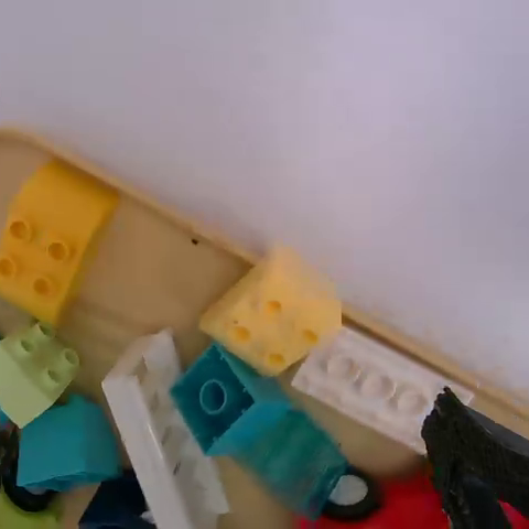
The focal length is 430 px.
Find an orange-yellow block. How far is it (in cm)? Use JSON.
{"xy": [53, 236], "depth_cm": 16.1}
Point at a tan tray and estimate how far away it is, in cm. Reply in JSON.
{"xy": [146, 211], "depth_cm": 17.4}
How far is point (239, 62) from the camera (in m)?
0.158
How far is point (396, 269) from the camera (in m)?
0.173
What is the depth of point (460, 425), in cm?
8.3
